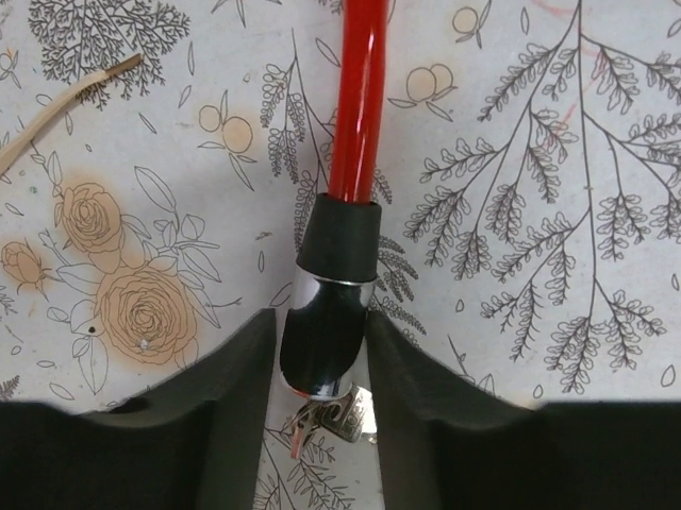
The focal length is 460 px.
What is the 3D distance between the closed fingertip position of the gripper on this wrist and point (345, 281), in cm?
2.2

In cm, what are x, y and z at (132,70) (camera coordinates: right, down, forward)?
(-7.0, -6.2, 15.2)

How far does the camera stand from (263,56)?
142 millimetres

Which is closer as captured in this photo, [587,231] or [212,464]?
[212,464]

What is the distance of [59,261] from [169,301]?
0.049 m

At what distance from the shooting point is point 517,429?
1.61 inches

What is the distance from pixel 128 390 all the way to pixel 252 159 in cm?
10.7

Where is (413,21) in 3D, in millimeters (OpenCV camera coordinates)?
(21, -67, 132)

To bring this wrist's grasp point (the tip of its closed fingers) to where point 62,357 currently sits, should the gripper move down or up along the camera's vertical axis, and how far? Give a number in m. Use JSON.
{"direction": "down", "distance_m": 0.022}

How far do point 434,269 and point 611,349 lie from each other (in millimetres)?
58

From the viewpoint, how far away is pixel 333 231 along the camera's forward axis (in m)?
0.132

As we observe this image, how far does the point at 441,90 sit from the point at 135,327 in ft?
0.451

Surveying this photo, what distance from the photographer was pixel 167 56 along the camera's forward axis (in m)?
0.148

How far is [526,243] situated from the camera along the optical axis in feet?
0.454

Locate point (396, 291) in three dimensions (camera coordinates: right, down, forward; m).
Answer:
(0.018, 0.012, 0.149)

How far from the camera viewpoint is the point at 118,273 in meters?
0.169

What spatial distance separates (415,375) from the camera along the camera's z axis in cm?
9.1

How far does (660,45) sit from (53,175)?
0.647 ft

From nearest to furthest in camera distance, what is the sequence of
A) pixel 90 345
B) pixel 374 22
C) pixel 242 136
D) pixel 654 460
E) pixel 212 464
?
pixel 654 460
pixel 212 464
pixel 374 22
pixel 242 136
pixel 90 345

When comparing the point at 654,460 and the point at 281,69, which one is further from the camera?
the point at 281,69

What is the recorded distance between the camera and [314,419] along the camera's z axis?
0.165 metres

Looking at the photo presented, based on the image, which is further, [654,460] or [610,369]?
[610,369]

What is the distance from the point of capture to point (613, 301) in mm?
137

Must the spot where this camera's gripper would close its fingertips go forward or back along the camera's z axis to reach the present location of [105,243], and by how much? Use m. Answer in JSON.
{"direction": "forward", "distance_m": 0.019}

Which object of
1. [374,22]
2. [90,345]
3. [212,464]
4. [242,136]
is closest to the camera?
[212,464]

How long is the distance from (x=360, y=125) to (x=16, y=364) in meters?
0.177

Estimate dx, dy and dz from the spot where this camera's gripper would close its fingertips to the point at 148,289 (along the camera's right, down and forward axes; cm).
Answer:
(-6.6, -0.7, 1.9)
